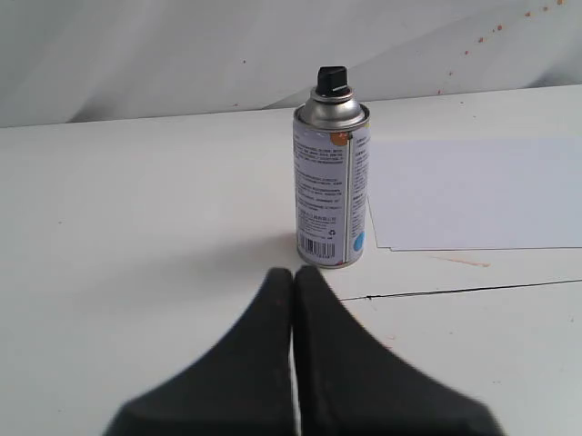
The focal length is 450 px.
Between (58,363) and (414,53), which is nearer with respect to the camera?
(58,363)

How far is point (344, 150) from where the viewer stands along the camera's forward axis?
1.053ft

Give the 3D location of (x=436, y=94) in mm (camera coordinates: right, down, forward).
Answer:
(228, -161, 700)

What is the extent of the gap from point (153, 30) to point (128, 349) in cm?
44.0

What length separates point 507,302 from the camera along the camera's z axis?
34.8cm

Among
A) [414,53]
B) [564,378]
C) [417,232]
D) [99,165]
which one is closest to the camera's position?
[564,378]

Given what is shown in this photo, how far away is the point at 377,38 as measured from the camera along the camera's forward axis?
0.64 meters

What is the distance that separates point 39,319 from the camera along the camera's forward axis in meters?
0.35

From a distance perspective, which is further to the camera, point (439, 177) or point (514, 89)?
point (514, 89)

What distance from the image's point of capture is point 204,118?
66.5cm

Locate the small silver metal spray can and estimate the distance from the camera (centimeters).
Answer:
[330,186], 33.7 centimeters

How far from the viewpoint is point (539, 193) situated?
1.525 ft

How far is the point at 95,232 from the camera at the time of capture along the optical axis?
1.459 feet

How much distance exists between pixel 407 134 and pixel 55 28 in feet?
1.59

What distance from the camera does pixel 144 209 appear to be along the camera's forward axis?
1.556 feet

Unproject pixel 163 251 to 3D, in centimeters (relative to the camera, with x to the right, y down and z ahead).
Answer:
(-11.7, 4.9, 41.7)

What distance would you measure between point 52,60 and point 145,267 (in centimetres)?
38.6

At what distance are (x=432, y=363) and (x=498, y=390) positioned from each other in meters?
0.04
